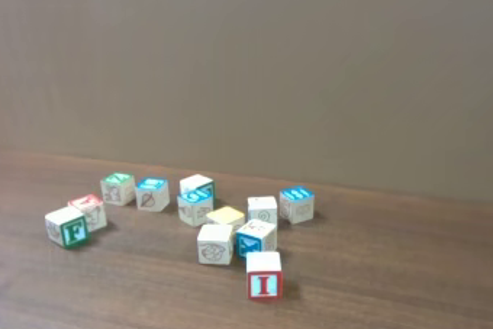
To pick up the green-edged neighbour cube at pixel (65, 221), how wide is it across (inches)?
It measures about 1.6 in.
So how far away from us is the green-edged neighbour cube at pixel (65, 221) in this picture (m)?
Approximately 0.488 m.
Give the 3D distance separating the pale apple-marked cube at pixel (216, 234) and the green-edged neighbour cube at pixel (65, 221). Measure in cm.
roughly 16.4 cm
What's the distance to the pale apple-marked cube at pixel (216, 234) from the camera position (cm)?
45.8 cm, roughly.
